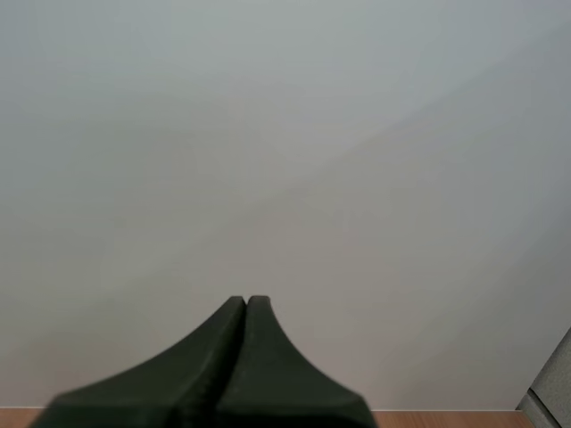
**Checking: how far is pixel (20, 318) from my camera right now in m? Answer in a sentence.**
It's about 0.389 m away.

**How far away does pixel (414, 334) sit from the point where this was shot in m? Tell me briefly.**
About 0.434 m.

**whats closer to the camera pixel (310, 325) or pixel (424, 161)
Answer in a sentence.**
Pixel (424, 161) is closer.

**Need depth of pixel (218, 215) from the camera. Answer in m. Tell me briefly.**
Somewhere near 0.339 m.

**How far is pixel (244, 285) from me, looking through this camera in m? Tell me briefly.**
Somewhere near 0.383 m.

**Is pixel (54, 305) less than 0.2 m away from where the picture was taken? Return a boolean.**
False

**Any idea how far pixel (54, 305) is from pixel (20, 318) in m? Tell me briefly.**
Straight line: 0.047 m.

